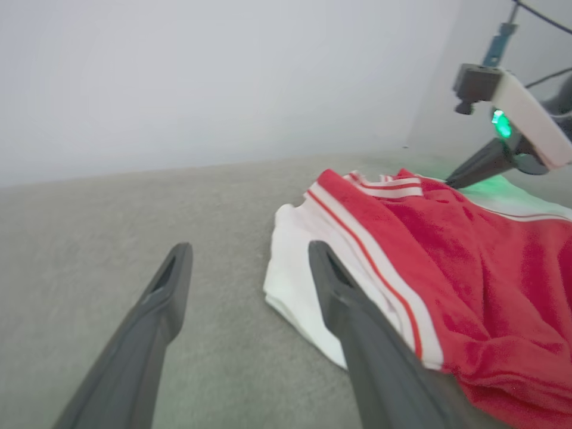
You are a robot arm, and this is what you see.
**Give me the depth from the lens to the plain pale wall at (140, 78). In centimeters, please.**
I'd say 38.6 centimeters.

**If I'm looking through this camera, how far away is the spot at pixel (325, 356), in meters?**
The depth is 0.170 meters.

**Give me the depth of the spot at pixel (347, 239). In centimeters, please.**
Its depth is about 23.0 centimeters.

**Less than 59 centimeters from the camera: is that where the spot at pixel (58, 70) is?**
yes

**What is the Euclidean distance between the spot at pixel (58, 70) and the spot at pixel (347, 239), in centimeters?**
Roughly 40.6 centimeters.

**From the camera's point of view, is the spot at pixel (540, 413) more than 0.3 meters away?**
no

